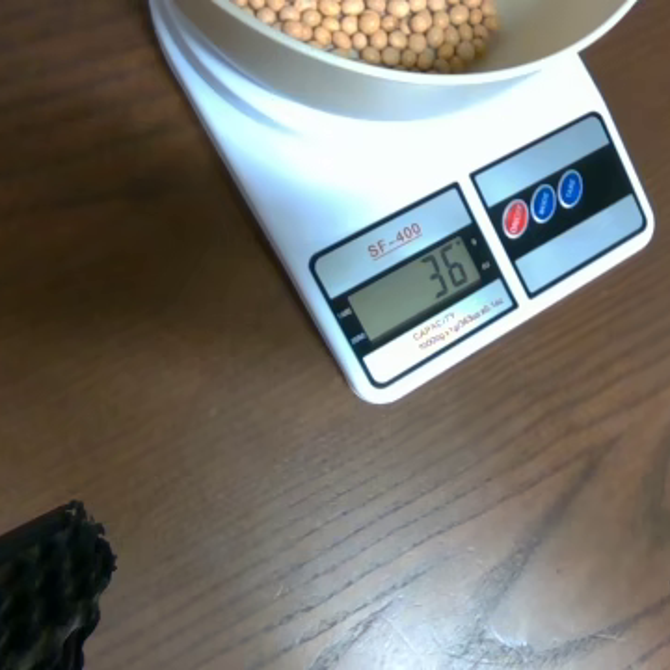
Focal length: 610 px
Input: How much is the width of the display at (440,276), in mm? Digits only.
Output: 18
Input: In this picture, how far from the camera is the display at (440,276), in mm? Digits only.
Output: 231
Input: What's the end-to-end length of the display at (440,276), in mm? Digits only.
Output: 49
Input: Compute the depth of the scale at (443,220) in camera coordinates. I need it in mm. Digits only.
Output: 232
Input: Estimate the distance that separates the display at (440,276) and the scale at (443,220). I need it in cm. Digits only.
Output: 2.2
